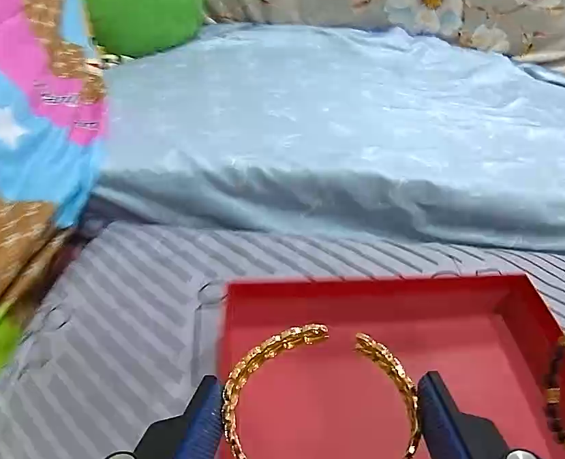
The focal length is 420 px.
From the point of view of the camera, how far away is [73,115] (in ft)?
1.683

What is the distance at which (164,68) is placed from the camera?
791 mm

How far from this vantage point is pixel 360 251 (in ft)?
1.312

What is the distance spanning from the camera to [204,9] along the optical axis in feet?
3.482

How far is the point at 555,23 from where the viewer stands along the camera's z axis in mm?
929

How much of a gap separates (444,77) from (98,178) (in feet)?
2.421

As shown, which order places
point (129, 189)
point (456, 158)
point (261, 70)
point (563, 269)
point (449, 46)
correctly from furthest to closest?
1. point (449, 46)
2. point (261, 70)
3. point (456, 158)
4. point (129, 189)
5. point (563, 269)

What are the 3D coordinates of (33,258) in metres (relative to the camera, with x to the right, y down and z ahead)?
(-0.255, 0.023, 0.374)

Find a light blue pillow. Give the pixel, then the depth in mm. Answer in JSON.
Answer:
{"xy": [385, 135], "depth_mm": 542}

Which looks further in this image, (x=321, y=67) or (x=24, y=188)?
(x=321, y=67)

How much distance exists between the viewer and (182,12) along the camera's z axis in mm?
953

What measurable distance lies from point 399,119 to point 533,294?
14.88 inches

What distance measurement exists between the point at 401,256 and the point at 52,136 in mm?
436

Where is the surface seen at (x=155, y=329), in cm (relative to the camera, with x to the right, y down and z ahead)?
(-10.2, 7.8, 31.6)

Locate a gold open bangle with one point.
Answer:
(318, 415)

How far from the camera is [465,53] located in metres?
1.013

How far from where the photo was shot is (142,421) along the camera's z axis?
9.79 inches

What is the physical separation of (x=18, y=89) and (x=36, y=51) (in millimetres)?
108

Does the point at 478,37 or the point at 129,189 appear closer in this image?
the point at 129,189
